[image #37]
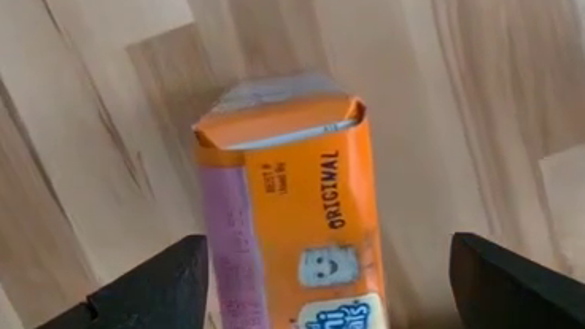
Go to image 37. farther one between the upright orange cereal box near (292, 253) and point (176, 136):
Point (176, 136).
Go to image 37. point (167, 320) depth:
8.0 cm.
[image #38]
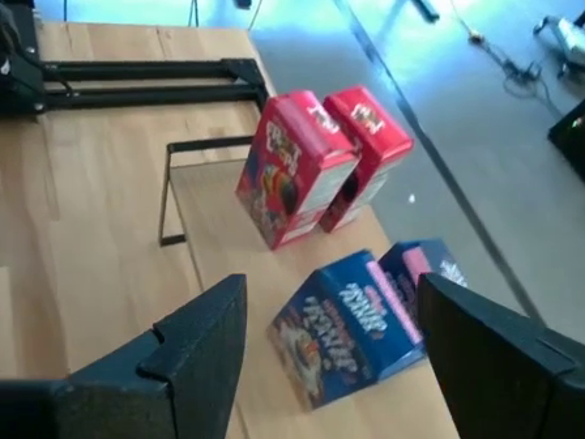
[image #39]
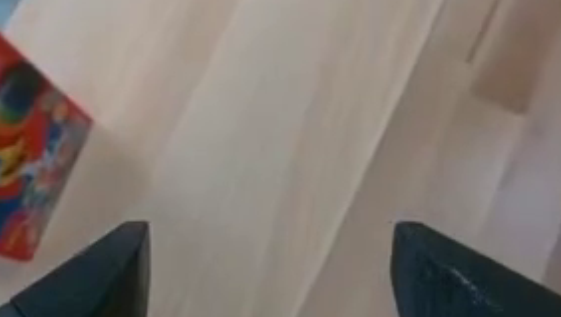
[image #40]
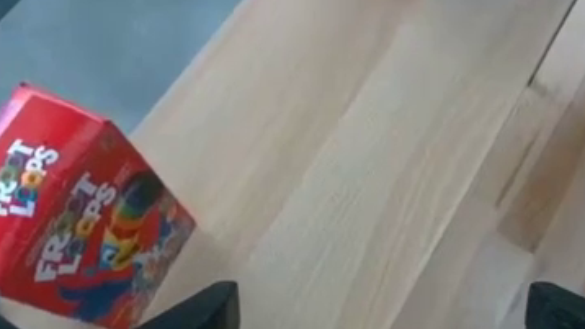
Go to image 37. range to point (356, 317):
12.3 cm.
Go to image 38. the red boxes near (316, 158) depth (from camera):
29.8 cm.
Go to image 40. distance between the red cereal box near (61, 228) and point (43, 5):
180.2 cm.
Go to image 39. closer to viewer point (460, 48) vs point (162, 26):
Point (162, 26).
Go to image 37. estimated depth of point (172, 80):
22.9 cm.
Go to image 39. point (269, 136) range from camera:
29.4 cm.
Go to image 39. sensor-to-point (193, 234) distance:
28.4 cm.
